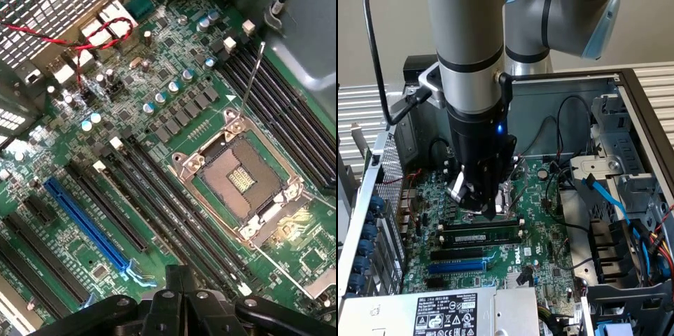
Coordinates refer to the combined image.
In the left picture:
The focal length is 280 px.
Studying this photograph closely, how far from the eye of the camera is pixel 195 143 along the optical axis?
22.7cm

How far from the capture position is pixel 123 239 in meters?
0.220

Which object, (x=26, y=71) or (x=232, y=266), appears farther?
(x=232, y=266)

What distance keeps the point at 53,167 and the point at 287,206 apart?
0.622 feet

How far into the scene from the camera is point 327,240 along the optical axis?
23.6 centimetres

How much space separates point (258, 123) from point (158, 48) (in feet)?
0.338

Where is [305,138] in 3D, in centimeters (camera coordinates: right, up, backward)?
(11.5, 2.4, -23.5)

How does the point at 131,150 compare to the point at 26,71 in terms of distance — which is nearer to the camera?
the point at 26,71

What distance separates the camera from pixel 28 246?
8.08 inches

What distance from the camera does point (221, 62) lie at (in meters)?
0.213

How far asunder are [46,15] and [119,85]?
6.9 centimetres

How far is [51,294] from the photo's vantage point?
0.692 feet

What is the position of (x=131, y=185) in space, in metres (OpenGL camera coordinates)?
(-0.029, -0.014, -0.218)

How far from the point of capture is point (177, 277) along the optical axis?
5.07 inches

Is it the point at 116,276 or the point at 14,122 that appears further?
the point at 116,276

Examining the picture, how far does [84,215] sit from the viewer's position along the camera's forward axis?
20.7 cm

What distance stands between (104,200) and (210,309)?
0.435ft
